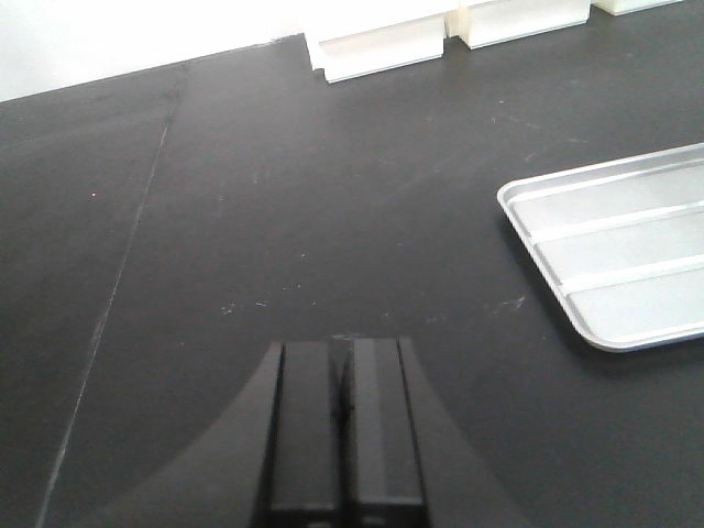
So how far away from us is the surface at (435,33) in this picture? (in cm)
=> about 56.2 cm
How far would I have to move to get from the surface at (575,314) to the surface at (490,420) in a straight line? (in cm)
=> about 7.5 cm
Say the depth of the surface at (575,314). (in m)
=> about 0.272 m
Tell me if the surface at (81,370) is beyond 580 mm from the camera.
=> nope
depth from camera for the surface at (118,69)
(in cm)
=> about 75.3 cm
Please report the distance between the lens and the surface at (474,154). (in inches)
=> about 16.4 in
